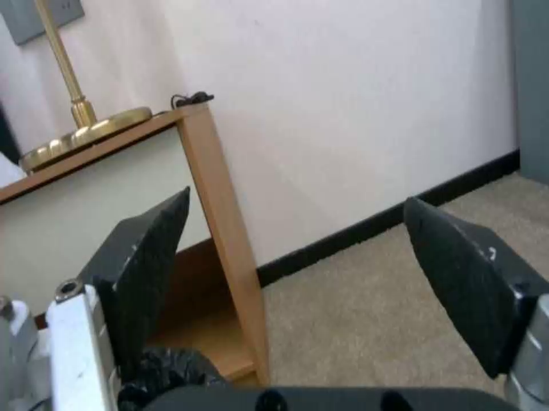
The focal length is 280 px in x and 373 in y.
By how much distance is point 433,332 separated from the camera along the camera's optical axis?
0.530 m

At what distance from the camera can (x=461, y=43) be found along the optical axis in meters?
0.746

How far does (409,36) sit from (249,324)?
2.224 ft

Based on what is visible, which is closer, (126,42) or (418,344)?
(418,344)

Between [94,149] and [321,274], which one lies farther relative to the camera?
[321,274]

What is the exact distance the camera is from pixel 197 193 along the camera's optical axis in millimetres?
446

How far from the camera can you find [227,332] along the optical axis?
622 mm

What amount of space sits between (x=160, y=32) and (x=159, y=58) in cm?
4.5

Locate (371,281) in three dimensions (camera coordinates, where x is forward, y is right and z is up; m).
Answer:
(0.703, 0.248, -0.146)

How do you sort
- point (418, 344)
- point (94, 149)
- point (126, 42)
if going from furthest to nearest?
point (126, 42), point (418, 344), point (94, 149)

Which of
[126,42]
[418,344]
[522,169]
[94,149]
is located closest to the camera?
[94,149]

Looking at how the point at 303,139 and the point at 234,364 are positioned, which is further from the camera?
the point at 303,139

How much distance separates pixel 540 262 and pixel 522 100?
389mm

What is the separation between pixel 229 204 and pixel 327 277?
32.7cm

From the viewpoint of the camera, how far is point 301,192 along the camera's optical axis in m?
0.808

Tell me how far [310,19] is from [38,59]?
0.662 m

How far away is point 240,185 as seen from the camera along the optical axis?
2.569 ft

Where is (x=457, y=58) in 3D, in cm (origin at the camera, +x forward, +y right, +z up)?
(75.6, 50.5, 30.2)

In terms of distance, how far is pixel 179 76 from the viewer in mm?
700

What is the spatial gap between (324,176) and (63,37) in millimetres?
705

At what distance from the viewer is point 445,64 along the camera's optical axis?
0.757 meters

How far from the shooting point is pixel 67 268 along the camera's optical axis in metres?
0.446

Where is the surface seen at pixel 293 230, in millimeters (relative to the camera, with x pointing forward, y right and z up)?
(835, 61, -58)
